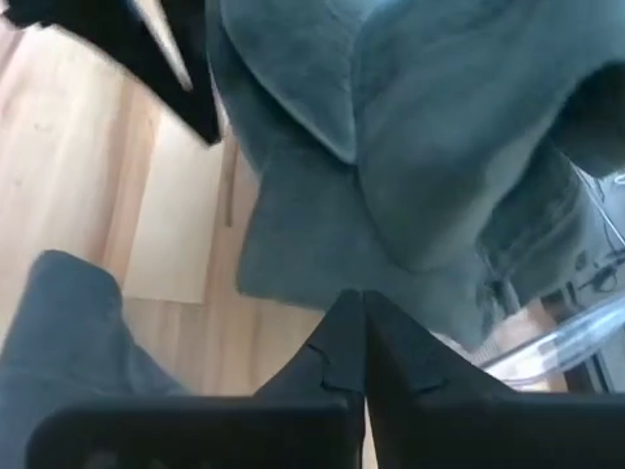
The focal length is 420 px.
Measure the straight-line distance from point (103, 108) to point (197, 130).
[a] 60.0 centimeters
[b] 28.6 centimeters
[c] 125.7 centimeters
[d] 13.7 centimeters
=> d
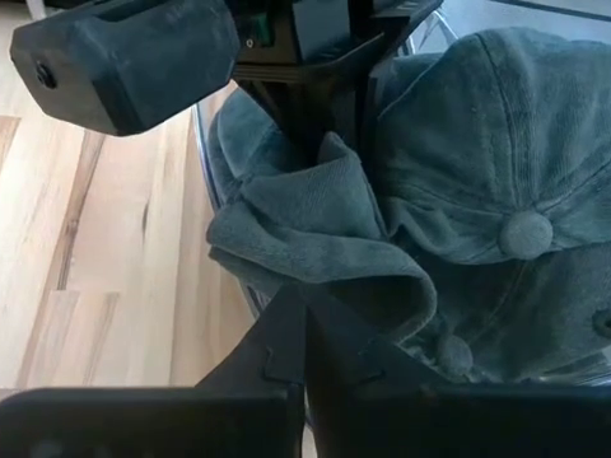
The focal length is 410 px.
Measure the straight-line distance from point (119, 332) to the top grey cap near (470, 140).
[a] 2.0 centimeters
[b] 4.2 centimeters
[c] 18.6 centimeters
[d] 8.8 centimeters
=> c
